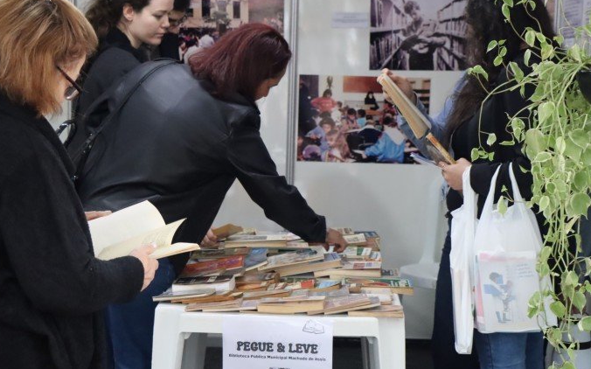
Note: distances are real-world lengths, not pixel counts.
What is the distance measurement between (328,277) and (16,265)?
1.18 meters

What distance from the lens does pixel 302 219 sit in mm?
2671

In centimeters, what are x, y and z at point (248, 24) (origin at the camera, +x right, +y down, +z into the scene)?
(-15, -50, 271)

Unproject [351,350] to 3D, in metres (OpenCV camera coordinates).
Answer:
(0.28, 0.84, 4.36)

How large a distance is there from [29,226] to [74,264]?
11cm

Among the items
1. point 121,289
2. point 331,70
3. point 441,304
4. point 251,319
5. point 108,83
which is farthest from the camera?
point 331,70

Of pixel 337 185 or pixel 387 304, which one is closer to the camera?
pixel 387 304

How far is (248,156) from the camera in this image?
2.52 m

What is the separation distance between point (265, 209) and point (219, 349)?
1885mm

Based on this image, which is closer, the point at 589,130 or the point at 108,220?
the point at 589,130

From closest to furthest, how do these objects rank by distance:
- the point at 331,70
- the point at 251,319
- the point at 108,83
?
the point at 251,319
the point at 108,83
the point at 331,70

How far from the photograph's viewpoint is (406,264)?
431 cm

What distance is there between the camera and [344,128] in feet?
13.9

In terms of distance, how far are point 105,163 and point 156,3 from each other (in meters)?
0.96

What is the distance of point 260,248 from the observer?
2866mm

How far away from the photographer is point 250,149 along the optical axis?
2531 millimetres

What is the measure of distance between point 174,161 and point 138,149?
115 mm

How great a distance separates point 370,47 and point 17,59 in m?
2.80

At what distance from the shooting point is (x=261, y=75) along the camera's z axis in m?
2.63

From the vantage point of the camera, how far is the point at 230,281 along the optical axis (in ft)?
7.82

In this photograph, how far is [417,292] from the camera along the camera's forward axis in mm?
4335

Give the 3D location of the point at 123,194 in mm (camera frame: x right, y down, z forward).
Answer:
(-502, 29, 2513)
